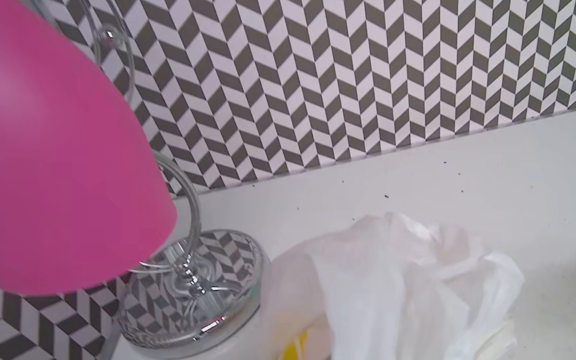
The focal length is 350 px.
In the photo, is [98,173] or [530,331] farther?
[530,331]

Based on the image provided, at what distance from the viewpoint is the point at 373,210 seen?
0.419 meters

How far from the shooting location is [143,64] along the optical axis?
0.488m

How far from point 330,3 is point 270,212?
25.7 cm

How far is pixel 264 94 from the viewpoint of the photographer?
19.80 inches

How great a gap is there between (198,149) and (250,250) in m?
0.201

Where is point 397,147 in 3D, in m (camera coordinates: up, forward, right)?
(0.048, 0.536, 0.177)

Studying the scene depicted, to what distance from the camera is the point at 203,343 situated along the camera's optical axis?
0.342 m

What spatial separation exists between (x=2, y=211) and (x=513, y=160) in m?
0.481

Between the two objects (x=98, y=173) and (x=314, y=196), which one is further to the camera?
(x=314, y=196)

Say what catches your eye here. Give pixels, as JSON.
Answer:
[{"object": "white plastic bag", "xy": [405, 311]}, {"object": "pink glass", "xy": [22, 137]}]

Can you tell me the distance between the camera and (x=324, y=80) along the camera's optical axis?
49.2cm

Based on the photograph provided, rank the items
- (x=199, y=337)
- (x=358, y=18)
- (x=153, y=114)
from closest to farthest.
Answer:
(x=199, y=337), (x=358, y=18), (x=153, y=114)

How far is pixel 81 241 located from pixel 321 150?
38.9 centimetres

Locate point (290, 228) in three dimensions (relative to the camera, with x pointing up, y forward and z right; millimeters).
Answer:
(-58, 434, 7)

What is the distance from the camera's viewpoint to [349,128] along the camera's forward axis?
524 mm

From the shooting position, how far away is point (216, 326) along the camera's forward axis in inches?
13.52

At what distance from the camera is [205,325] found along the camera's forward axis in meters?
0.344
